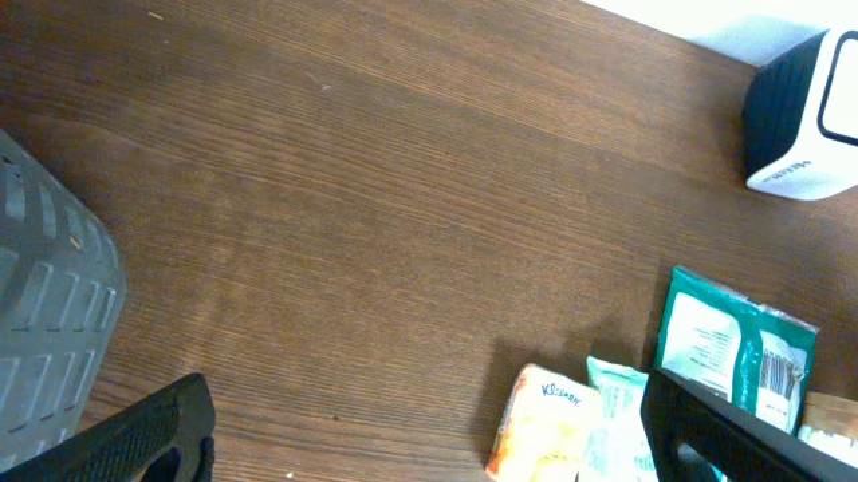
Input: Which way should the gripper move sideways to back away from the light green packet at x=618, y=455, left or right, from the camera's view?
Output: left
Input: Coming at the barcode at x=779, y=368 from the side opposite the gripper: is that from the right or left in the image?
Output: right
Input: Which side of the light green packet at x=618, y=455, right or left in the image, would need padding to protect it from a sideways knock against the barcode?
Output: right
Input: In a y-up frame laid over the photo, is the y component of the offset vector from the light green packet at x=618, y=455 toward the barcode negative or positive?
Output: positive
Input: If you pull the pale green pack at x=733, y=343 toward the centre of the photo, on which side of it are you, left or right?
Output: left
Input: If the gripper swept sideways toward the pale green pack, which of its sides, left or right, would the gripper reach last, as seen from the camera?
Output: right
